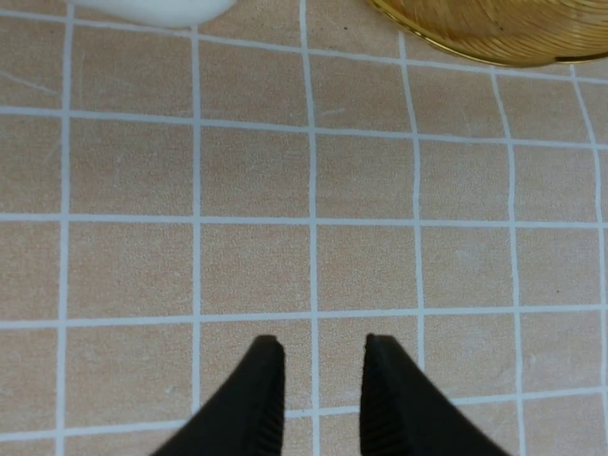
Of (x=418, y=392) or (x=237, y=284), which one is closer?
(x=418, y=392)

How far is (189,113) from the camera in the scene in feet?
0.792

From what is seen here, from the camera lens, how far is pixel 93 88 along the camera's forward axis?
233 millimetres

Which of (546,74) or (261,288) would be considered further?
(546,74)

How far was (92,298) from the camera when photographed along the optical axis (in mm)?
224

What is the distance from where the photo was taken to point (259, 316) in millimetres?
242

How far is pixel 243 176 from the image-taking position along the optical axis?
9.67 inches

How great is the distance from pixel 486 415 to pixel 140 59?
21.9cm

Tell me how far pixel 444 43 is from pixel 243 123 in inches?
4.05

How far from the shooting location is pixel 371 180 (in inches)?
10.30

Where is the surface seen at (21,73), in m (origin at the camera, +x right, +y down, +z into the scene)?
(-0.109, -0.060, 0.225)

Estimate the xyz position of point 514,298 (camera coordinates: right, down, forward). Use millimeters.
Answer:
(102, 34, 275)

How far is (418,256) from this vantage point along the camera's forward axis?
26.4cm

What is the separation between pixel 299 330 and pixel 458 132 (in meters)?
0.123

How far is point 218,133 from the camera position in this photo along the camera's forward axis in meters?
0.244

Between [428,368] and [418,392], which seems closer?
[418,392]

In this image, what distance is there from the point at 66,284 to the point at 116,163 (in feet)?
0.168
